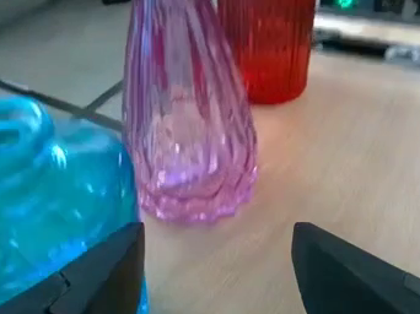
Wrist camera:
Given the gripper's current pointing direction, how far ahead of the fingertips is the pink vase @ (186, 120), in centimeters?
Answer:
7.4 cm.
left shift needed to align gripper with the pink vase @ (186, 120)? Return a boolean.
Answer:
True
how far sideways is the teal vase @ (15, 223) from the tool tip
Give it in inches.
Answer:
2.1 in left.
